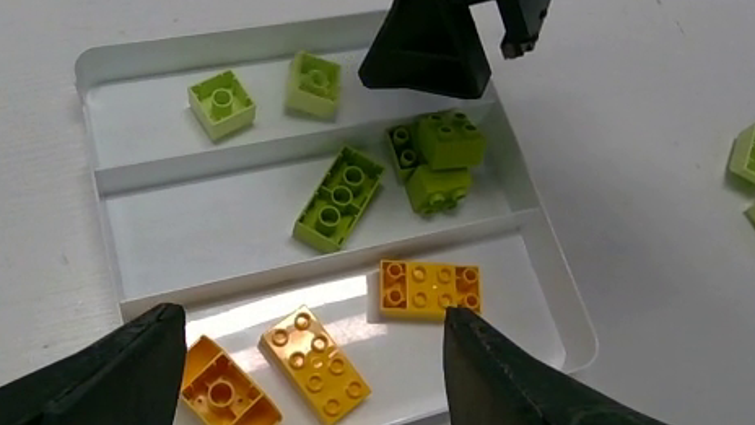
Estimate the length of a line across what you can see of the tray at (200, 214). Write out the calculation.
Actual size ≈ 26.9 cm
Edges: (113, 276), (527, 173)
Size in pixels = √((527 − 113)² + (276 − 173)²) = 427 px
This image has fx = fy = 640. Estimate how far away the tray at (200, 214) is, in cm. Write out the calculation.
Distance from the camera = focal length × actual size ÷ size in pixels = 640 × 26.9 ÷ 427 = 40.3 cm
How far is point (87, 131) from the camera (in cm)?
39.8
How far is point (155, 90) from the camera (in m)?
0.42
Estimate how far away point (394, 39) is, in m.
0.33
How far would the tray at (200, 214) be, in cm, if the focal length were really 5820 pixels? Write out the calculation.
Distance from the camera = focal length × actual size ÷ size in pixels = 5820 × 26.9 ÷ 427 = 366.6 cm
